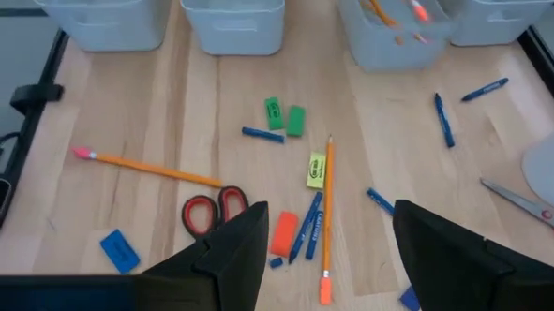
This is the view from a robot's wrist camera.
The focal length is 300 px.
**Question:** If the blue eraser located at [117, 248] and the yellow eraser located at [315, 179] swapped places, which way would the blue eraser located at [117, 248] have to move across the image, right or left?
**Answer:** right

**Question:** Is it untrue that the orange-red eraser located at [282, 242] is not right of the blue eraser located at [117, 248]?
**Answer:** yes

